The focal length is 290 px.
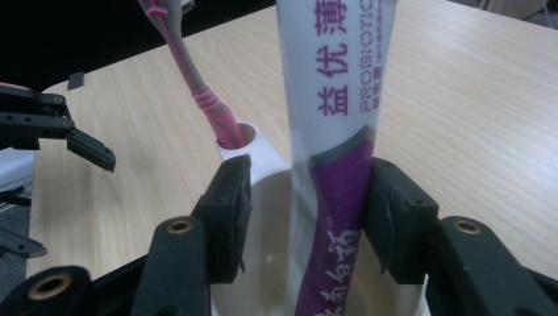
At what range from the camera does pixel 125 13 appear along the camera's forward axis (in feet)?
1.633

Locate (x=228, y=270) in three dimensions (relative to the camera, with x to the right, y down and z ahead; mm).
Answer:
(-13, 29, 72)

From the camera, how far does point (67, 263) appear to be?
0.730 ft

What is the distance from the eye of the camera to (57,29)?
471mm

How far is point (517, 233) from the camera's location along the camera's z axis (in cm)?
18.9

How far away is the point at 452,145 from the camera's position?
24.7cm

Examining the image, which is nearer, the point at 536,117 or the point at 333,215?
the point at 333,215

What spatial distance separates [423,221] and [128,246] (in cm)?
22.1

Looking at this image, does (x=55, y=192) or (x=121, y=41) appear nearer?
(x=55, y=192)

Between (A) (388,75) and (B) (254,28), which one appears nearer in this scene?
(A) (388,75)

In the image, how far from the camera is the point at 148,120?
32.8 cm

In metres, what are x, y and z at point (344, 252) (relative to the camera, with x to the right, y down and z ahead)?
(0.018, 0.026, 0.080)

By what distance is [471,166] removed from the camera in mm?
230

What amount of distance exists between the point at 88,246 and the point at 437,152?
0.974ft

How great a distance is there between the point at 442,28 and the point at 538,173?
9.84 inches

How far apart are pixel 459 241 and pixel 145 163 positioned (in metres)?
0.277

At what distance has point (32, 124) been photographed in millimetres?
210

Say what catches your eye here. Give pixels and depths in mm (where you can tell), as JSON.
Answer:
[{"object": "toothpaste tube", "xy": [333, 152], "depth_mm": 74}, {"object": "cup", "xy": [263, 277]}, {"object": "pink toothbrush", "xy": [198, 84], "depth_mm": 114}]
